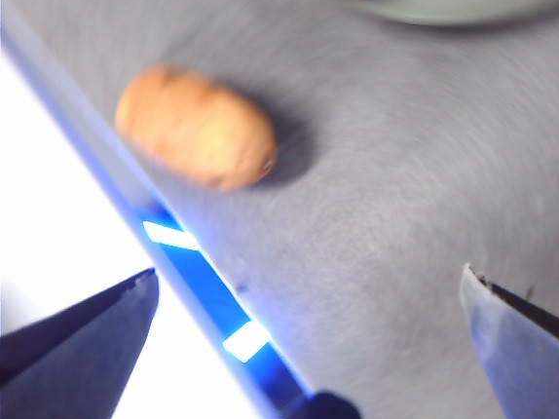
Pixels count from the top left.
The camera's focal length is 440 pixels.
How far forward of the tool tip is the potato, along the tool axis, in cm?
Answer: 10.9
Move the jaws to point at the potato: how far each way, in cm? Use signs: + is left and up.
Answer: [6.4, 2.2]
